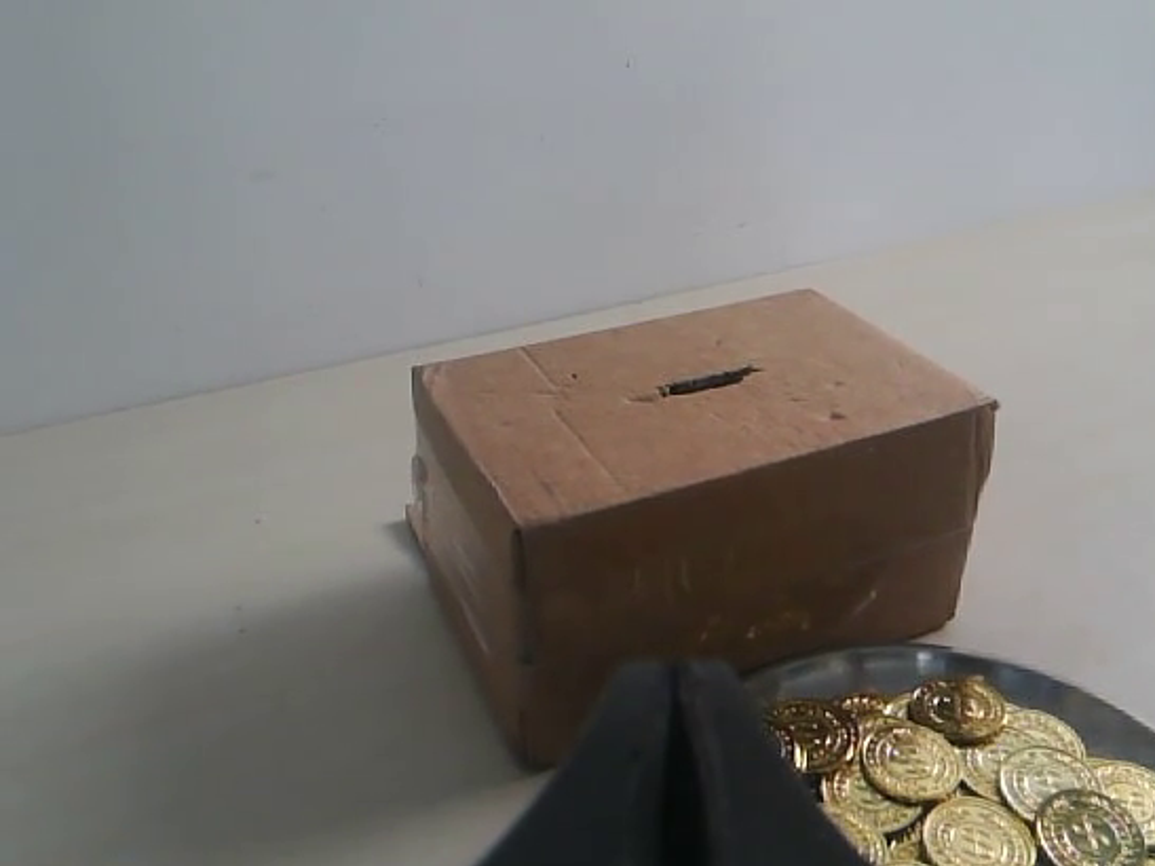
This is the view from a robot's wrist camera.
> Determine the physical width of the box located at (740, 484). [mm] Tell me briefly.
I'd estimate 153 millimeters.
> What's the span of the box located at (740, 484) along its longest direction (mm)? Tell me briefly.
Looks like 230 millimeters.
> What's the camera depth reading for the box located at (740, 484) (mm)? Tell me briefly.
It's roughly 350 millimeters from the lens.
